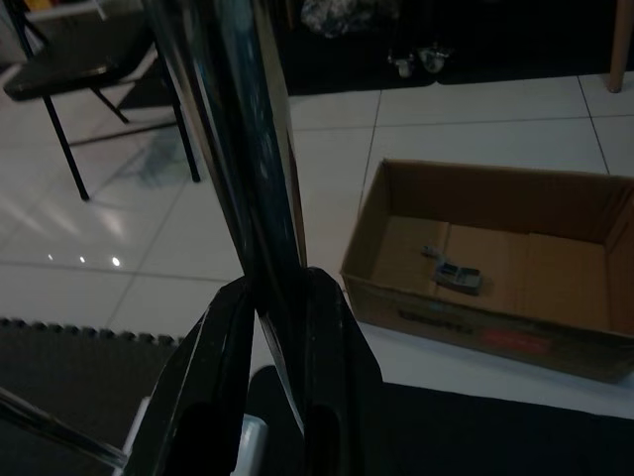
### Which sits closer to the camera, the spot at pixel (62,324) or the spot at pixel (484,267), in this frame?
spot at pixel (484,267)

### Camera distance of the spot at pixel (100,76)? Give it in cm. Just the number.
102.0

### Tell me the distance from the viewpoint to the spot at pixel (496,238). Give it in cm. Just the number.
88.7

